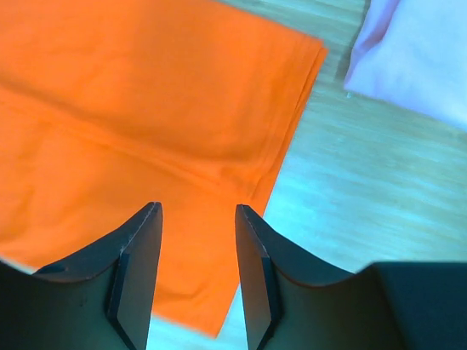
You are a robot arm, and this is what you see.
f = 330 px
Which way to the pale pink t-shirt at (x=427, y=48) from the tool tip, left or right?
Right

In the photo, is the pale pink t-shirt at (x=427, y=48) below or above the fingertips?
Above

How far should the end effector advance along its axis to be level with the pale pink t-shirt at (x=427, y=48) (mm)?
139 mm

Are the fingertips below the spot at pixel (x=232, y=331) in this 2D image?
No

